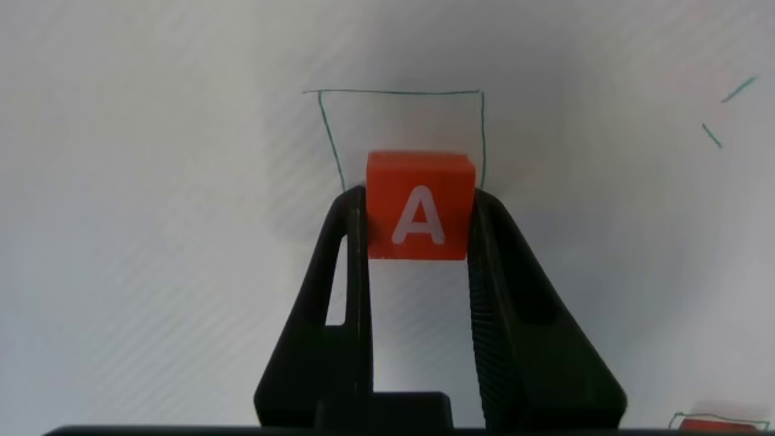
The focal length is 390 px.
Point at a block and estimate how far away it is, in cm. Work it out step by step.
Position in the image: (420, 182)
Endpoints: (419, 258), (421, 151)
Apparent span = √((421 - 419)² + (258 - 151)²) = 107 px
True span ≈ 3.2 cm
Distance from the camera = focal length · true span / apparent span = 390 · 3.2 / 107 = 11.7 cm
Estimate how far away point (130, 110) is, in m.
0.119
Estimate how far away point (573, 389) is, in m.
0.065
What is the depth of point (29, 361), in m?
0.157
